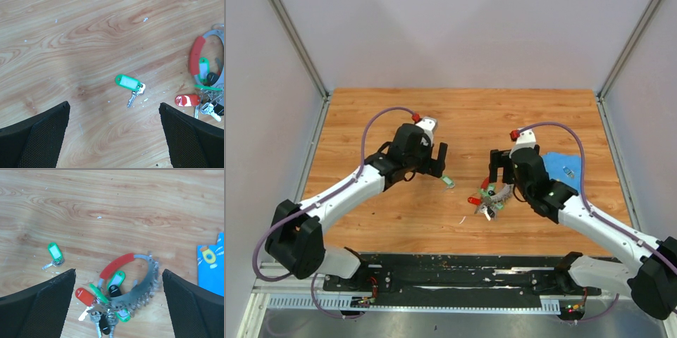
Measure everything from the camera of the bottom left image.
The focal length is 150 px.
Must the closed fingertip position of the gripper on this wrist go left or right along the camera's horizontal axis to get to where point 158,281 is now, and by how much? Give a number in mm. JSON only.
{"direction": "right", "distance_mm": 87}

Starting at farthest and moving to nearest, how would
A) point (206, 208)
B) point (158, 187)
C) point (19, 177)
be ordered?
point (19, 177) > point (158, 187) > point (206, 208)

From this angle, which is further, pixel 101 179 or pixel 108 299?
pixel 101 179

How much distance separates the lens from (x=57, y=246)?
0.350 m

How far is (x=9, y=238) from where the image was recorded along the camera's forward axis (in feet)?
1.237

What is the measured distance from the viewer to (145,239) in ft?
1.046

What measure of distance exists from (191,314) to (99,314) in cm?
23.9

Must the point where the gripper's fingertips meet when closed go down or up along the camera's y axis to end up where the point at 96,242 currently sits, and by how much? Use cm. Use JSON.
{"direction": "up", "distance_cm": 4.4}

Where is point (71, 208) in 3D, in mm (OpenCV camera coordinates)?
(-97, -109, 368)

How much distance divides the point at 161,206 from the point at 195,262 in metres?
0.143

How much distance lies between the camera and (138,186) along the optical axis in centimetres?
35.1

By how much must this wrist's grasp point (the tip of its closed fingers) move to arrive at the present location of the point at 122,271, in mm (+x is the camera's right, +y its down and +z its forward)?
(15, 17, 160)

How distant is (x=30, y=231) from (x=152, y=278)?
30.1 centimetres

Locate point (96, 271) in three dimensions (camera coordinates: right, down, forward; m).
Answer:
(-0.032, 0.038, 0.321)

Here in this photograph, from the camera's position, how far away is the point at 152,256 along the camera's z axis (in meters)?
0.308

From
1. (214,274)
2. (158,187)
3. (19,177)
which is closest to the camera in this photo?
(214,274)

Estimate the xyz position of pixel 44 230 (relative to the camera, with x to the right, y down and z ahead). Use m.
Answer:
(-0.156, -0.055, 0.366)

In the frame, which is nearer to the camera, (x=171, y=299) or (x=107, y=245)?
(x=171, y=299)

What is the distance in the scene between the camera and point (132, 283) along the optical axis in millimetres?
303

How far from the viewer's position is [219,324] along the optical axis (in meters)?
0.057

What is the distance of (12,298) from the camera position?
0.082 metres

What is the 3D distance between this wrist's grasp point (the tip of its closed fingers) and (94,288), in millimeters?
165

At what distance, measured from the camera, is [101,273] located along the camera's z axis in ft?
1.034

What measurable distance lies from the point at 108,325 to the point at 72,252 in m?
0.170

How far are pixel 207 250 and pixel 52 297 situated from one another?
288mm

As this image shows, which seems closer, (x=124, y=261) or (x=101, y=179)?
(x=124, y=261)

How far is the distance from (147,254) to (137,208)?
4.27 inches
